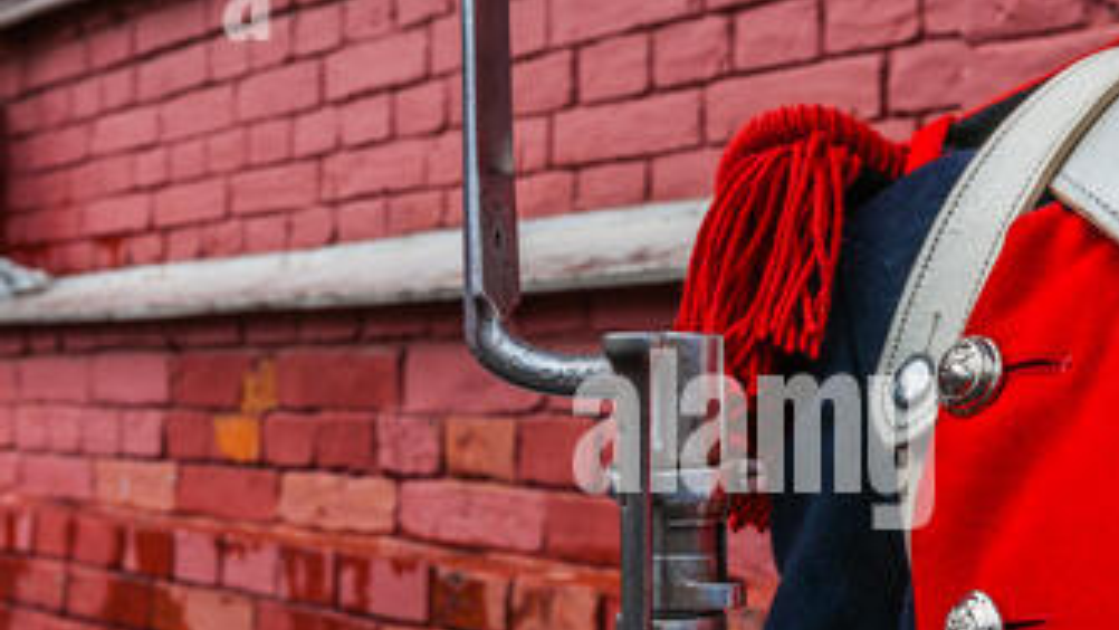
<question>Please report the distance between the lens and the red tassel at (x=778, y=242). Answer in a sentence.</question>
<answer>The red tassel at (x=778, y=242) is at a depth of 0.491 m.</answer>
<question>How far back from the lens is the spot at (x=953, y=430)? Answer in a sentence.</question>
<answer>The distance from the camera to the spot at (x=953, y=430) comes out to 0.460 m.</answer>
<question>Say the depth of the spot at (x=1026, y=216). Answer in a sentence.</question>
<answer>The spot at (x=1026, y=216) is at a depth of 0.460 m.</answer>
